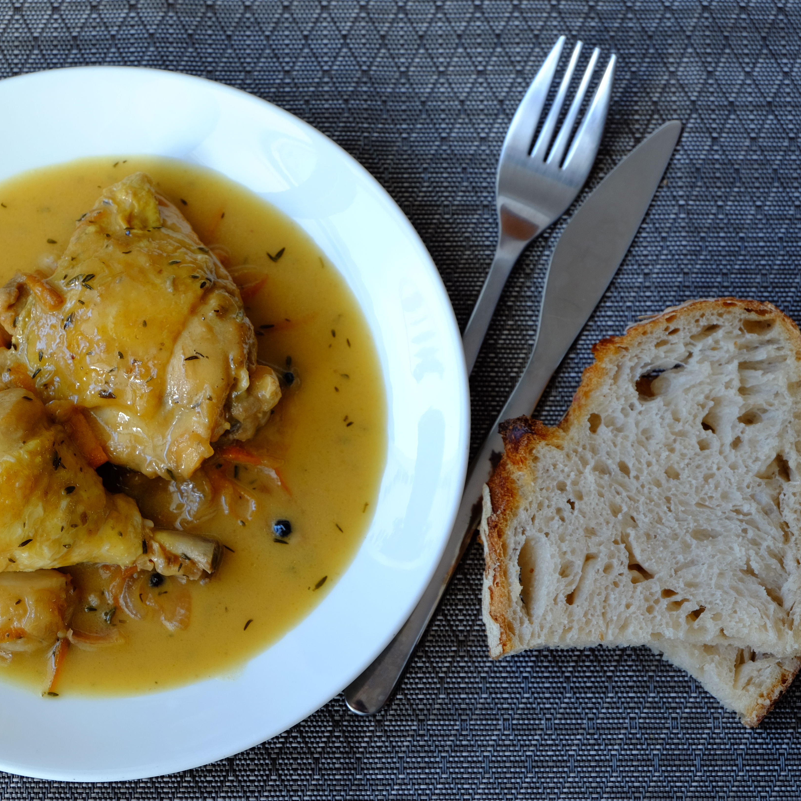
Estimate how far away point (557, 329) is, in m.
0.62
